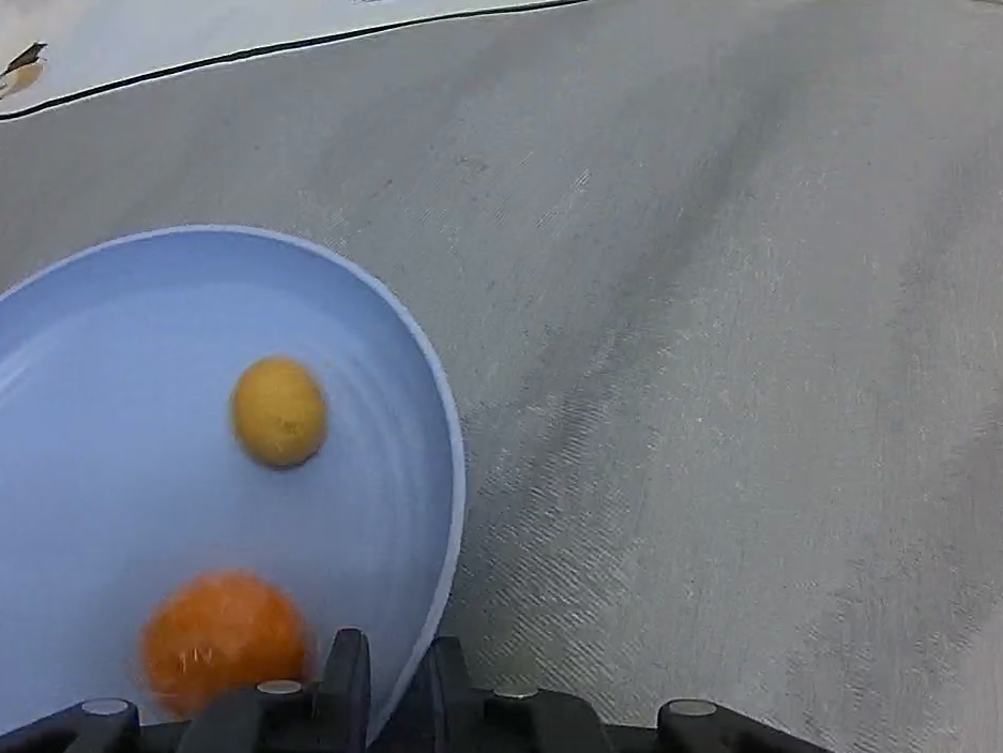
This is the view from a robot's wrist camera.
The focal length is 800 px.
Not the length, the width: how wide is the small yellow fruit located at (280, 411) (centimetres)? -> 2.6 cm
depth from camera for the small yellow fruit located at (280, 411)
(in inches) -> 8.1 in
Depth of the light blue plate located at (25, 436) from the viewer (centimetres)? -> 23.8 cm
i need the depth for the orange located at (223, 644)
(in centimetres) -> 15.7 cm
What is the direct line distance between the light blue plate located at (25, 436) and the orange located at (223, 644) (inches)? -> 5.0 in
